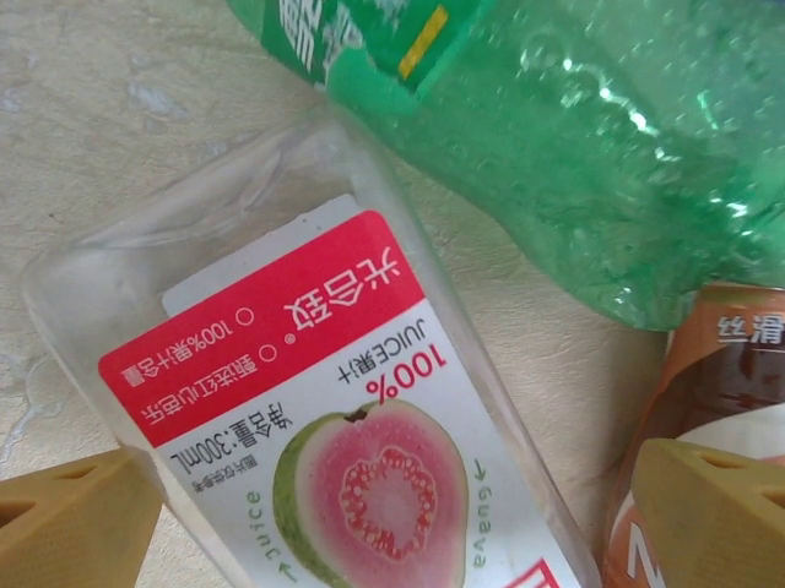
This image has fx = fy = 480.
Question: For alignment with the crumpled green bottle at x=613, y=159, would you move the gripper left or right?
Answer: right

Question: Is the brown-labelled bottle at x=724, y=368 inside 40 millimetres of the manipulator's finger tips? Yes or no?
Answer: no

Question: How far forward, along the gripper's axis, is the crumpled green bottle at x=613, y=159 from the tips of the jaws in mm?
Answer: 8 millimetres

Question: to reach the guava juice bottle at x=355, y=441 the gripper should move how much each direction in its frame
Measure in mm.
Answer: 6 millimetres left / 14 millimetres up / 8 millimetres back

